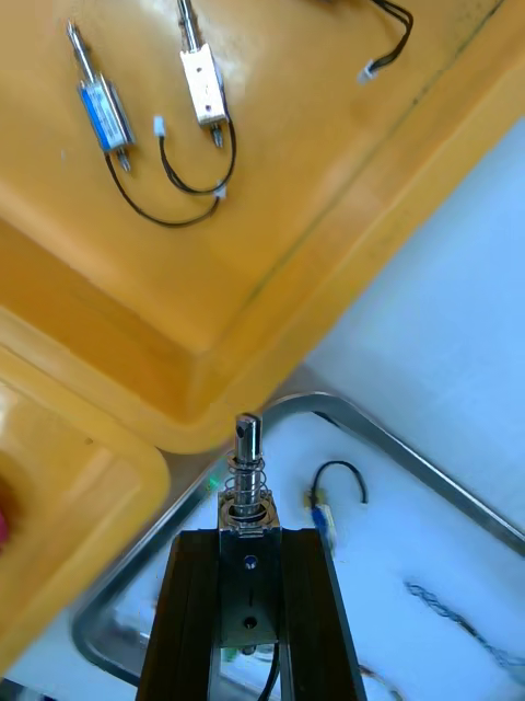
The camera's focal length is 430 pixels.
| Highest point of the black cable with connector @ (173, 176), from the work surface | 2.0 cm |
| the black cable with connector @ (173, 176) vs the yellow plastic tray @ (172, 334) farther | The yellow plastic tray |
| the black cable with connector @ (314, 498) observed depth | 26.5 cm |
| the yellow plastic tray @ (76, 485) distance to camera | 27.5 cm |
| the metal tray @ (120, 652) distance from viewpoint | 30.2 cm |
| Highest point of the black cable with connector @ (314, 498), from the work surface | 1.7 cm |
